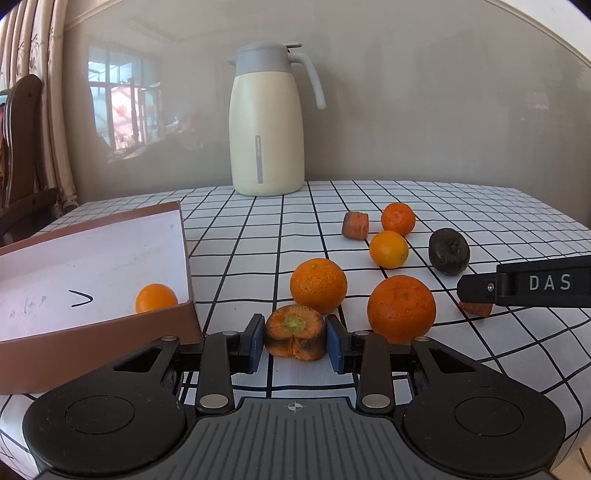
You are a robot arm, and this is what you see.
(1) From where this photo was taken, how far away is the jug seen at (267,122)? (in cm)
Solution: Roughly 40.5 centimetres
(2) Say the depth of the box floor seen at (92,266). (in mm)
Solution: Roughly 250 millimetres
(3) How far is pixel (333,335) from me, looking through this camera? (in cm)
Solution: Roughly 11.6 centimetres
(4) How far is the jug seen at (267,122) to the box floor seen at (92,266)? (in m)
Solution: Roughly 0.329 metres
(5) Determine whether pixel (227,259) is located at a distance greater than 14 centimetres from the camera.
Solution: Yes
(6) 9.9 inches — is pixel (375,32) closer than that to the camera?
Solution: No
